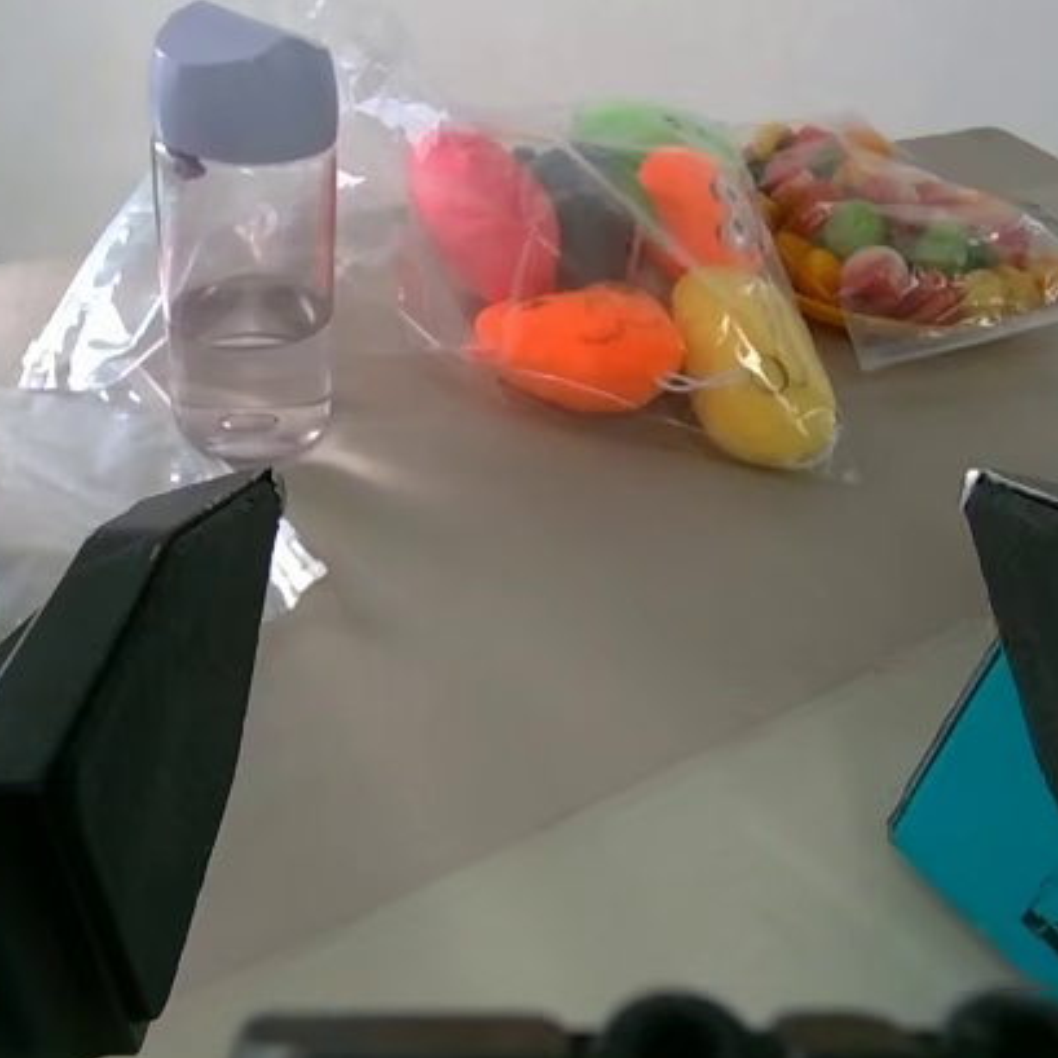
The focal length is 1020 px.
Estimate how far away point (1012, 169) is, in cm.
71.8
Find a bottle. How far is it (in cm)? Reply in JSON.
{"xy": [241, 89], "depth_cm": 27.4}
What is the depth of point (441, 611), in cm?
32.4
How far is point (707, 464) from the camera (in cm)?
39.1
